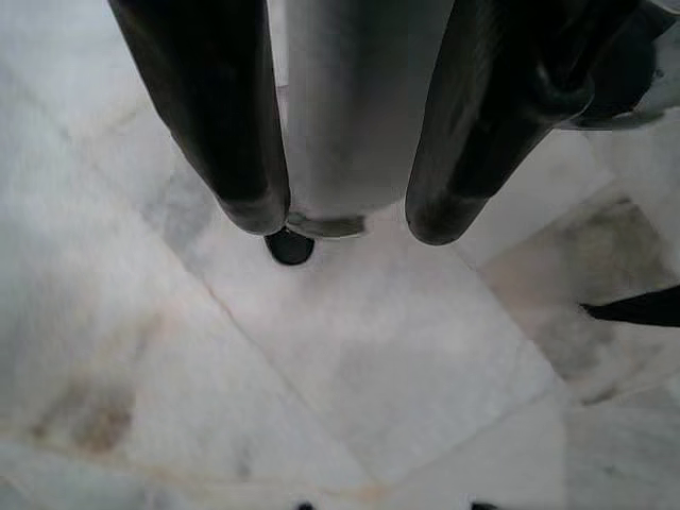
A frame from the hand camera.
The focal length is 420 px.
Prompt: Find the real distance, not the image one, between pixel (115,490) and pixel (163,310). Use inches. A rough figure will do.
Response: 9 in.

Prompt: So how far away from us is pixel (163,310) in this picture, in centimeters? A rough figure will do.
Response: 56 cm.

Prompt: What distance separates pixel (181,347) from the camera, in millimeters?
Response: 559 mm.

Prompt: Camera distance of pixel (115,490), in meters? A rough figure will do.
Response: 0.53 m.

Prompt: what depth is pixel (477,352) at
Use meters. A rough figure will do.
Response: 0.62 m.

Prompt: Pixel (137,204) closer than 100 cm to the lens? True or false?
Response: True.

